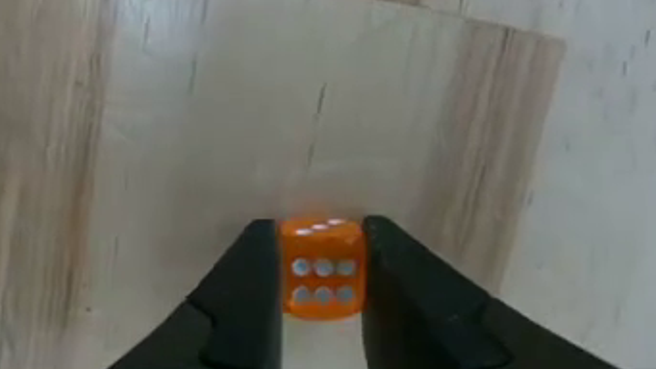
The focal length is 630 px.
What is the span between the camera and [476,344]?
0.067 metres

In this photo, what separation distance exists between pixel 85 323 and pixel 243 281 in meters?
0.046

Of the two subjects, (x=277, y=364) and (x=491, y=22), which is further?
(x=491, y=22)

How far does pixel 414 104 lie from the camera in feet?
0.358

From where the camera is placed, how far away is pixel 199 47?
0.103m

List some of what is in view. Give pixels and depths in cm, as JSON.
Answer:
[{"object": "wooden table", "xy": [47, 37], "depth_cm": 9.9}, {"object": "tiny orange die", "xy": [324, 268], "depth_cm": 10.3}]

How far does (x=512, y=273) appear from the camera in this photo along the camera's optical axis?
0.384 feet

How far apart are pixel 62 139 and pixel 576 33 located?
90mm

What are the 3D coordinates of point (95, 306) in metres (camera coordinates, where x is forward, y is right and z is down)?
(0.109, -0.041, 0.022)

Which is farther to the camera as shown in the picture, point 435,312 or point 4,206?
point 4,206

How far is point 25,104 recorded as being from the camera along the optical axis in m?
0.101

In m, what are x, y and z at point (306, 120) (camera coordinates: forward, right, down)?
(0.107, -0.004, -0.011)

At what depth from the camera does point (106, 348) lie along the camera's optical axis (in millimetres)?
110

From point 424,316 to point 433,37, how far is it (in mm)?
53

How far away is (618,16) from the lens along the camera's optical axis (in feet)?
0.363

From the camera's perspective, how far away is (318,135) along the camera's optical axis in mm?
108

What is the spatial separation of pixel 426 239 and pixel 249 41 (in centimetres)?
4.7
